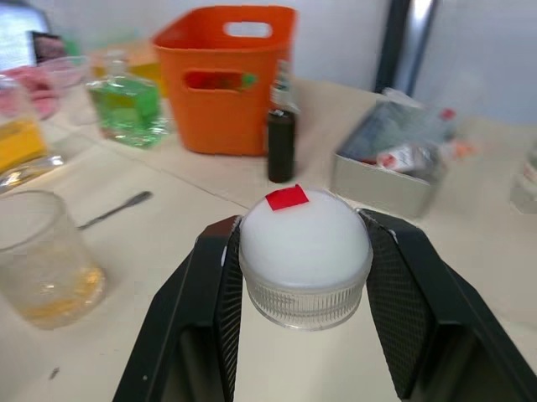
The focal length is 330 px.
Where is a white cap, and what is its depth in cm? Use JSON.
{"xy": [304, 244], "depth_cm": 8.1}
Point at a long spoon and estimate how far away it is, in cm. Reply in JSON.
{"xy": [117, 209], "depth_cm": 38.6}
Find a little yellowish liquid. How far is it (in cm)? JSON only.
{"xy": [50, 293], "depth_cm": 25.3}
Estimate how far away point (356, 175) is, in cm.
36.0
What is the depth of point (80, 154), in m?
0.487
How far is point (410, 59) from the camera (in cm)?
73.6
